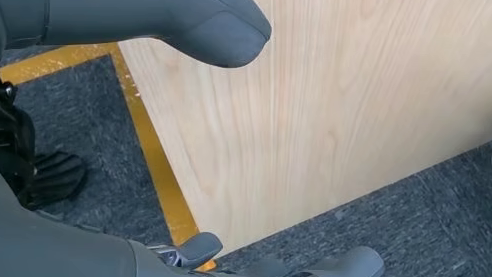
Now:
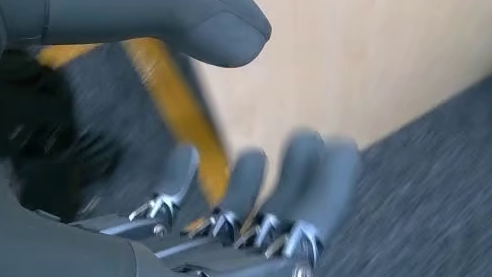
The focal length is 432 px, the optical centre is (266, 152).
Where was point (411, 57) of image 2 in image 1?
[385, 134]
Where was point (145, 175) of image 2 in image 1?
[112, 202]
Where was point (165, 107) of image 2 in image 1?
[142, 135]
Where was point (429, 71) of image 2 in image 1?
[403, 146]
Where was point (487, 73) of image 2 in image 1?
[463, 150]
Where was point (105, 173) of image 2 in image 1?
[70, 194]
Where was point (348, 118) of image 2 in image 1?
[316, 182]
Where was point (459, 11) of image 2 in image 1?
[436, 98]
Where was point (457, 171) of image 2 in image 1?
[420, 245]
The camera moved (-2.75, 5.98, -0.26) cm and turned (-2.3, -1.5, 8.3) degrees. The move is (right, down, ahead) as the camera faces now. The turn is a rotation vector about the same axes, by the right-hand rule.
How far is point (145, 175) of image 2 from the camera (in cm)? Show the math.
In image 1: (112, 202)
Lens distortion: small
Corrected for the turn = (112, 202) rotated by (2.3, 1.5, -8.3) degrees = (133, 205)
Disparity in y = 205 - 175 = 30 px
Pixels from centre = 205 - 152 = 53 px
Depth = (focal length * move down - pixels from centre * move ahead) / disparity = (432 * 5.98 - 53 * (-0.26)) / 30 = (2583.36 - (-13.78)) / 30 = 2597.14 / 30 = 86.6 cm
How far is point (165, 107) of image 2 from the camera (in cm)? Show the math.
In image 1: (142, 135)
Lens distortion: small
Corrected for the turn = (142, 135) rotated by (2.3, 1.5, -8.3) degrees = (152, 135)
Disparity in y = 135 - 107 = 28 px
Pixels from centre = 135 - 152 = -17 px
Depth = (focal length * move down - pixels from centre * move ahead) / disparity = (432 * 5.98 - (-17) * (-0.26)) / 28 = (2583.36 - 4.42) / 28 = 2578.94 / 28 = 92.1 cm
